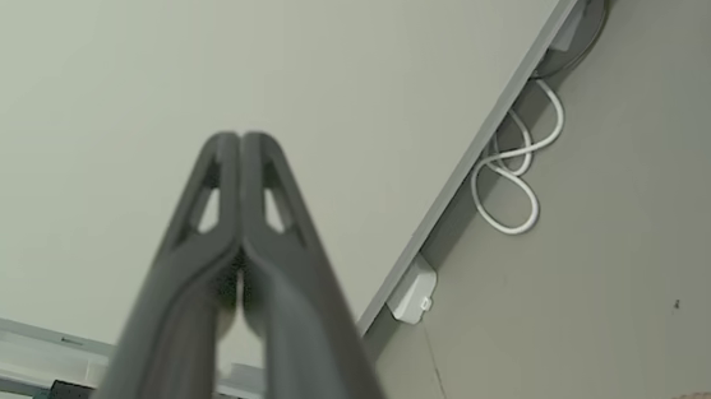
The spot at column 381, row 24 sits 0.745 meters from the camera.
The spot at column 503, row 286 lies at roughly 0.880 meters from the camera.
The picture puts the spot at column 548, row 265 at a depth of 0.817 meters.
